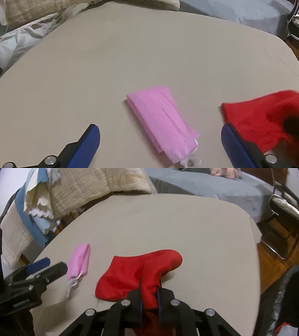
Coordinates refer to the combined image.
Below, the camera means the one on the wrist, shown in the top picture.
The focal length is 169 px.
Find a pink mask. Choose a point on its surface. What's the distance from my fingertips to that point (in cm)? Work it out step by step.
Where the fingertips would meet: at (160, 122), depth ≈ 13.1 cm
Pink mask: at (161, 125), depth ≈ 15.2 cm
Ahead = object depth - fingertip depth = 15.2 - 13.1 = 2.1 cm
Right of the fingertips ≈ 0.1 cm
Down from the fingertips ≈ 0.8 cm
Total distance = √(ahead² + right² + down²) = √(2.1² + 0.1² + 0.8²) = 2.2 cm
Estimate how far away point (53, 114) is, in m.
0.160
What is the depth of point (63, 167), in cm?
6.4
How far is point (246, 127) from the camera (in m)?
0.165
